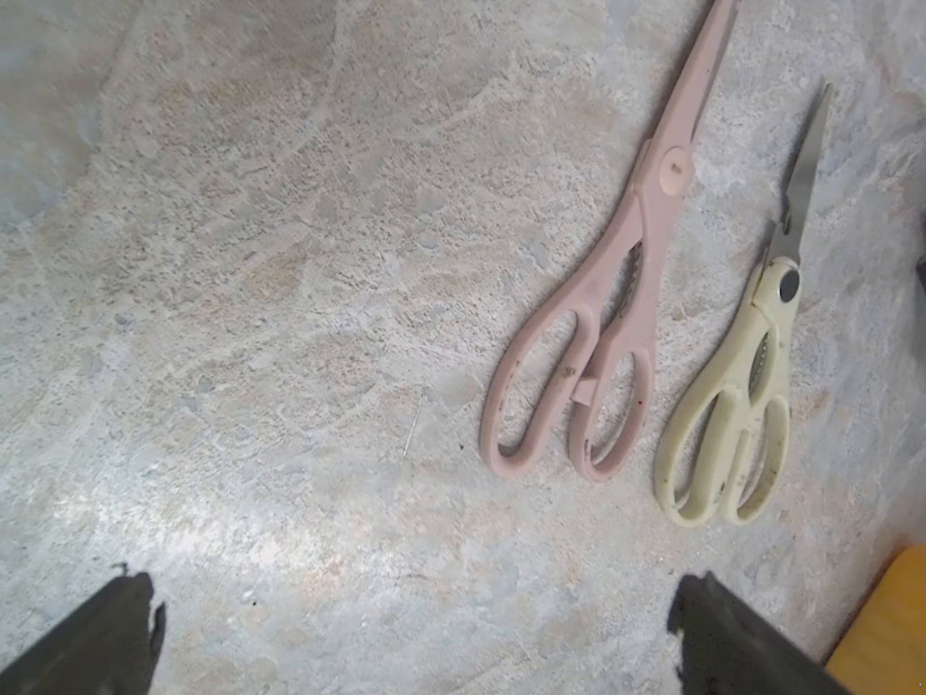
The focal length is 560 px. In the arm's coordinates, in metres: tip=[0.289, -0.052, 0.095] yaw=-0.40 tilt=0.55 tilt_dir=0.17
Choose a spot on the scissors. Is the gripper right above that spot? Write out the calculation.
Scissors: pixel (665, 166)
Going straight down, the gripper lands at: (289, 411)
Offset right in the picture ~ 0.140 m
Offset up in the picture ~ 0.068 m
Picture right, in the arm's axes = (cos(yaw), sin(yaw)) = (cos(-0.40), sin(-0.40)) = (0.921, -0.389)
Picture up, in the arm's axes = (-sin(yaw), cos(yaw)) = (0.389, 0.921)
Move = offset right * picture right + offset up * picture up = 0.140 * (0.921, -0.389) + 0.068 * (0.389, 0.921) = (0.155, 0.008) m
Goal = tip + move = (0.289, -0.052) + (0.155, 0.008) = (0.444, -0.044) m
Distance to move = sqrt(0.155**2 + 0.008**2) = 0.155 m
Lined up (within 0.02 m)? 0.155 >= 0.02, so no
